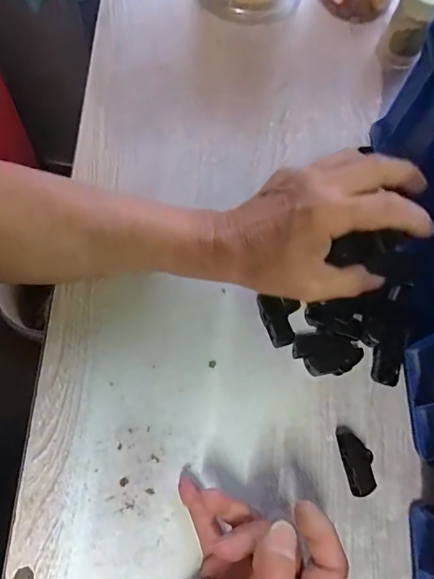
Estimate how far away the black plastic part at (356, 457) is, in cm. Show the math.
Edges: (345, 425), (366, 497)
Physical size: about 5.7 cm
Apparent size = sqrt((366 - 345)^2 + (497 - 425)^2) = 75 px
Focal length: about 430 px
Depth = focal length * physical size / apparent size = 430 * 5.7 / 75 = 32.7 cm
